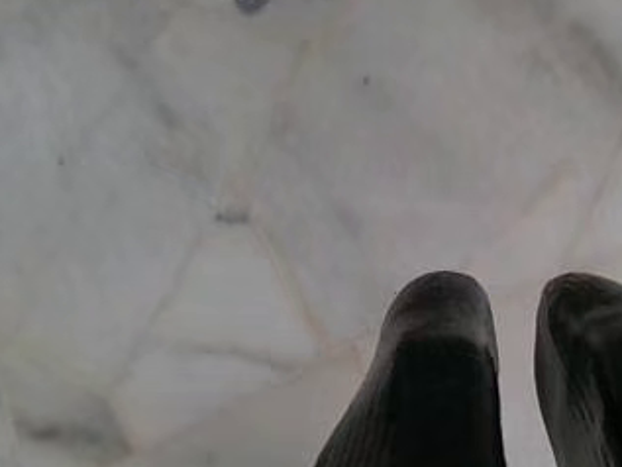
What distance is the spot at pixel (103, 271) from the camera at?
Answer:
~31.1 in
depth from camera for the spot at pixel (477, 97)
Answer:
~29.0 in
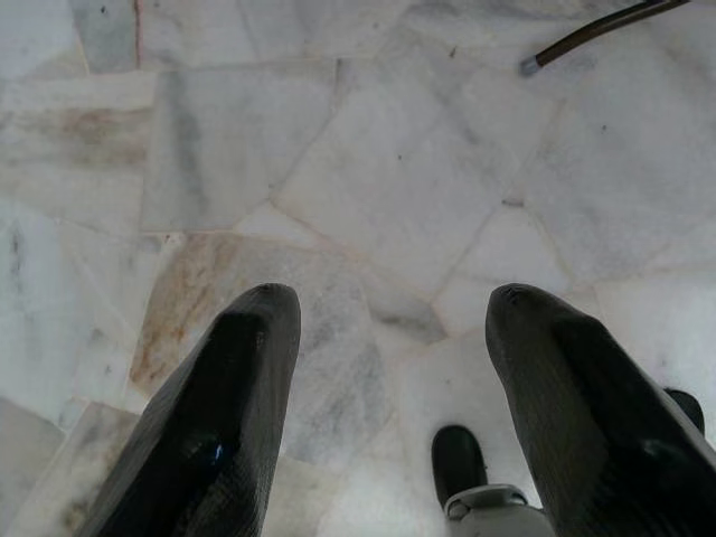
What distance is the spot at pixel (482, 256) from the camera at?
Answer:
~27.7 in
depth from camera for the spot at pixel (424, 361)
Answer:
~27.0 in
